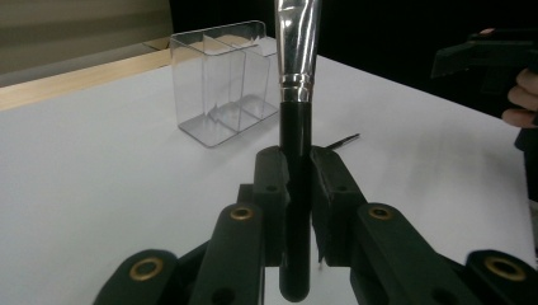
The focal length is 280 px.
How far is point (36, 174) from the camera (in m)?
0.232
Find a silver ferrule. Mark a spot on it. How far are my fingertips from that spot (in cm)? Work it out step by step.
Where the fingertips would meet: pixel (292, 171), depth ≈ 11.4 cm
Silver ferrule: pixel (297, 12), depth ≈ 8.7 cm
Forward = object depth - fingertip depth = 8.7 - 11.4 = -2.7 cm
Right of the fingertips ≈ -0.1 cm
Down from the fingertips ≈ -5.2 cm
Straight-line distance = sqrt(forward^2 + right^2 + down^2) = sqrt((-2.7)^2 + (-0.1)^2 + (-5.2)^2) = 5.9 cm
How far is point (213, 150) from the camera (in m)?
0.289
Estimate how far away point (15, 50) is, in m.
1.125
